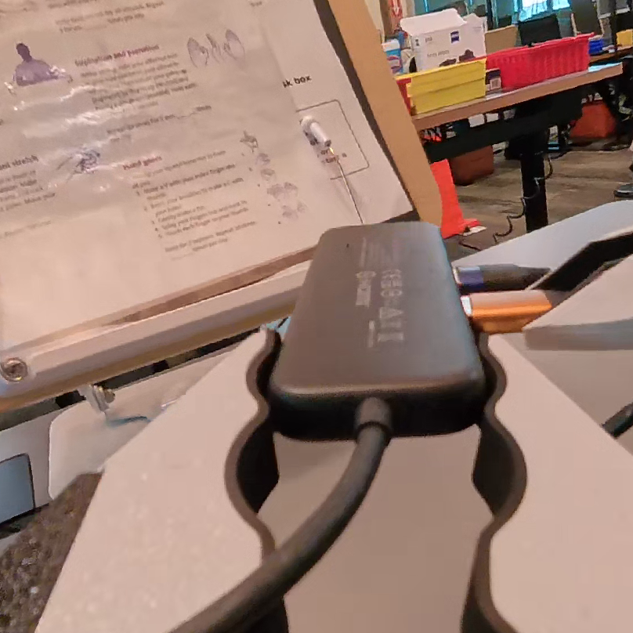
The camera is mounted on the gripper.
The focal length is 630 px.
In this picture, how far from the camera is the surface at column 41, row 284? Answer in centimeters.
33.5 centimeters.
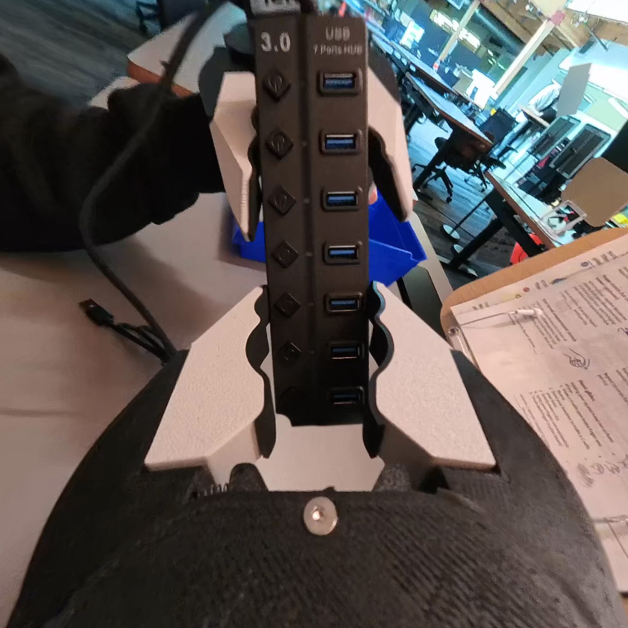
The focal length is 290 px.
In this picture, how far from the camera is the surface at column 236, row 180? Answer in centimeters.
12.4 centimeters.
